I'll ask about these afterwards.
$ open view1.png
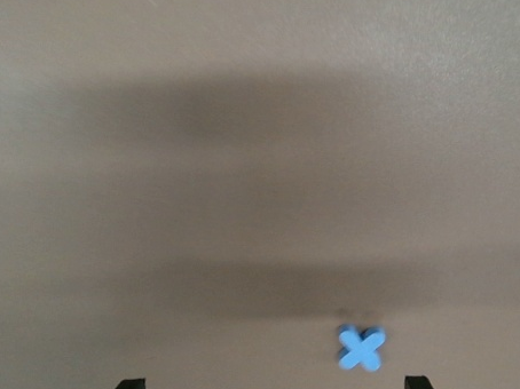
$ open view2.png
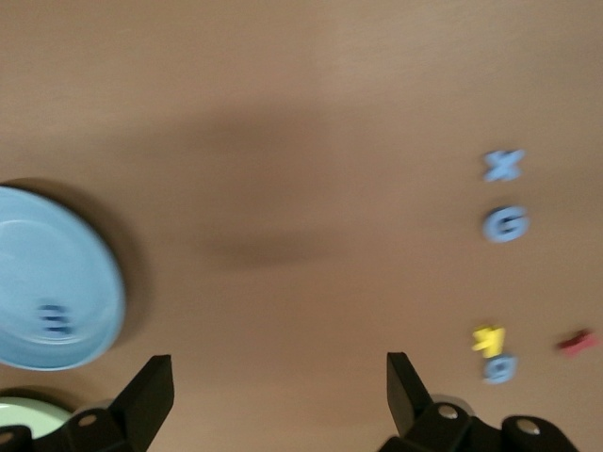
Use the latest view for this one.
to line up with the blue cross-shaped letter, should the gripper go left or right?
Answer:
Right
